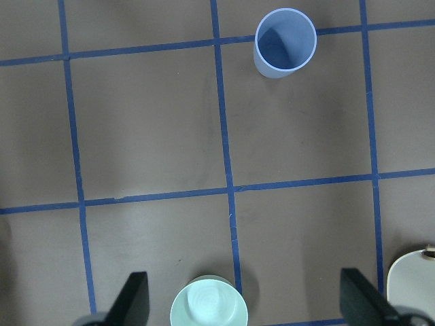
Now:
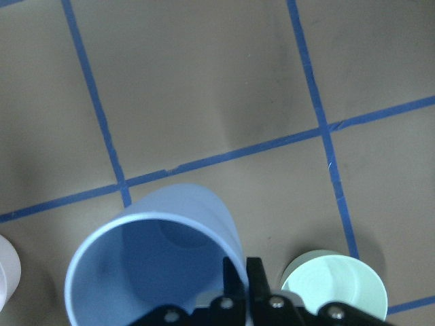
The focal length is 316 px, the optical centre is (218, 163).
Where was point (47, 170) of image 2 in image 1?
[29, 183]
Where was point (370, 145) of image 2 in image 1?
[261, 206]
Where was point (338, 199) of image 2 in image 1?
[233, 240]
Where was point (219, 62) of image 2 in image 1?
[165, 130]
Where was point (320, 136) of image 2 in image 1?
[227, 194]
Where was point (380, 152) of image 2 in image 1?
[267, 212]
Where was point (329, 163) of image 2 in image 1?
[230, 213]
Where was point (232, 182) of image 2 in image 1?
[160, 215]
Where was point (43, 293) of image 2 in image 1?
[7, 272]
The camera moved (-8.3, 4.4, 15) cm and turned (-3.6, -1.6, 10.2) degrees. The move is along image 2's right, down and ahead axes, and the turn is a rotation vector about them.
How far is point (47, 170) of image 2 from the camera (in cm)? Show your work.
Same point in image 1: (29, 183)
Lens distortion: small
Without the rotation = (29, 183) rotated by (3.6, 1.6, -10.2) degrees = (46, 195)
Disparity in y = 195 - 170 = 25 px
Pixels from centre = 195 - 163 = 32 px
Depth = (focal length × move down - pixels from centre × move ahead) / disparity = (316 × 4.4 - 32 × 15) / 25 = (1390.4 - 480) / 25 = 910.4 / 25 = 36.4 cm
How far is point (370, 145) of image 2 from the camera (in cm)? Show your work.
Same point in image 1: (261, 206)
Lens distortion: small
Without the rotation = (261, 206) rotated by (3.6, 1.6, -10.2) degrees = (275, 177)
Disparity in x = 275 - 370 = -95 px
Pixels from centre = 275 - 218 = 57 px
Depth = (focal length × move right - pixels from centre × move ahead) / disparity = (316 × (-8.3) - 57 × 15) / (-95) = (-2622.8 - 855) / (-95) = -3477.8 / (-95) = 36.6 cm
